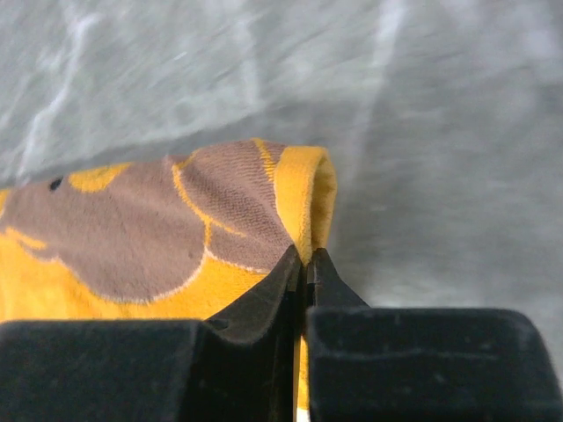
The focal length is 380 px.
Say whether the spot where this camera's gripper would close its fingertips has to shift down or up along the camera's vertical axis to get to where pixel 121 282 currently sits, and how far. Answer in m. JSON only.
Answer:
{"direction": "down", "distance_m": 0.020}

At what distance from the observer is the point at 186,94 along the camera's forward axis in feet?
0.612

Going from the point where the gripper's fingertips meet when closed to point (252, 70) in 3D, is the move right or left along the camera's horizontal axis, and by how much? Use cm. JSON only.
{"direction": "left", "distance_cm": 2.3}

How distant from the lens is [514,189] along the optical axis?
4.91 inches

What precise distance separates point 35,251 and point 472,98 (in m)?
0.253

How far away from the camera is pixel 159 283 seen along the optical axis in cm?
20.1

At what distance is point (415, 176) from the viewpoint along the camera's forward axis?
140 mm

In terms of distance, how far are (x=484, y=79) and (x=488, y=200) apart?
0.139 ft

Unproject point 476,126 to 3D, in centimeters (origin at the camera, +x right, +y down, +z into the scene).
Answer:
(6.9, -3.0, 12.8)

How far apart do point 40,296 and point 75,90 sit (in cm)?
12.7

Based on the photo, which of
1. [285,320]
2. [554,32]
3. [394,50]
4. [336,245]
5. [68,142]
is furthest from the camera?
[68,142]

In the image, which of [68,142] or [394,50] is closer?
[394,50]

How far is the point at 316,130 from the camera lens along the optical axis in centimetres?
15.7

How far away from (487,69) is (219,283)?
142 mm

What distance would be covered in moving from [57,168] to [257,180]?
147 millimetres

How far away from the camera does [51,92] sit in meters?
0.232

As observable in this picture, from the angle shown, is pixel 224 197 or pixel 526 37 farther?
pixel 224 197

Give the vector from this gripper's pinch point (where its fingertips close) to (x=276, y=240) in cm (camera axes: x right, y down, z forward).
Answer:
(-1.3, -0.6, 1.0)

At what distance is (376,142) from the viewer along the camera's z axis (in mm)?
146

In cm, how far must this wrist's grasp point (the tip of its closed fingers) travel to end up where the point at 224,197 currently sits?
4.7

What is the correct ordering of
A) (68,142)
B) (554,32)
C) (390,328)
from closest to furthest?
(390,328), (554,32), (68,142)

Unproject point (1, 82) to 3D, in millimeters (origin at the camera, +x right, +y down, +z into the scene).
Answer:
(-171, -79, 252)

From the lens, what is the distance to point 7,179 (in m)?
0.264

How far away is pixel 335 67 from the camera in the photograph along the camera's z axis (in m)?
0.150

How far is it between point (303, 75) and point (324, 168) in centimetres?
4.2

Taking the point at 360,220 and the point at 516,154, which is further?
the point at 360,220

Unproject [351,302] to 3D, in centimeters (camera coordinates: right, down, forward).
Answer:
(1.6, 2.1, 8.7)
